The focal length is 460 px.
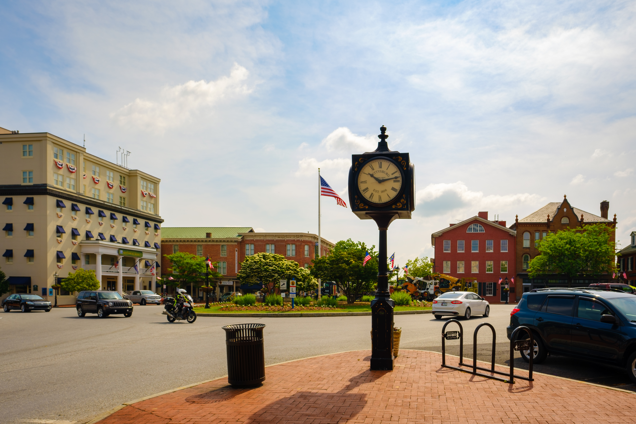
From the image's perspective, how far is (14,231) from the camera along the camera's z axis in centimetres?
5144

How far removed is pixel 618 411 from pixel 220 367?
744cm

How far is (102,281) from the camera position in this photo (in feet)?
201

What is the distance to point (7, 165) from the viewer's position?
171 feet

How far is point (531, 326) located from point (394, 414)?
5471 millimetres

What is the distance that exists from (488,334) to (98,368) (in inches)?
477

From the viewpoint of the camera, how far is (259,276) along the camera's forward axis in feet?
127

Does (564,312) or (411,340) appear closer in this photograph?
(564,312)

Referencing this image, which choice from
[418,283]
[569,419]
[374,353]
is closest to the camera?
[569,419]

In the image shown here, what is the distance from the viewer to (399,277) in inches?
2104

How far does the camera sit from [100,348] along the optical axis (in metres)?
13.6

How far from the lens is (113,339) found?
1568 centimetres

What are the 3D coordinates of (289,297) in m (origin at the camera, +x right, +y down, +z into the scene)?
(-2.79, 8.46, 46.22)

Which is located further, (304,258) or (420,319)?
(304,258)

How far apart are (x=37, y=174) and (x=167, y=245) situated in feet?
92.5

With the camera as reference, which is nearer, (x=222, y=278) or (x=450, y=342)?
(x=450, y=342)

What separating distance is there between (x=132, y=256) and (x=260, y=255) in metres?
31.0

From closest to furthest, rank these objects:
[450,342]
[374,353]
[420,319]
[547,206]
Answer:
[374,353]
[450,342]
[420,319]
[547,206]

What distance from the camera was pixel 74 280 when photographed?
4819cm

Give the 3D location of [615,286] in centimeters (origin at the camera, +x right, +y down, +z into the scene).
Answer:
(1564, 392, 2444)

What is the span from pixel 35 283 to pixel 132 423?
173 feet

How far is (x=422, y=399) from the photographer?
22.7ft

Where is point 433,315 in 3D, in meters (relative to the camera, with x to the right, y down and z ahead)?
(6.39, 5.73, 25.77)
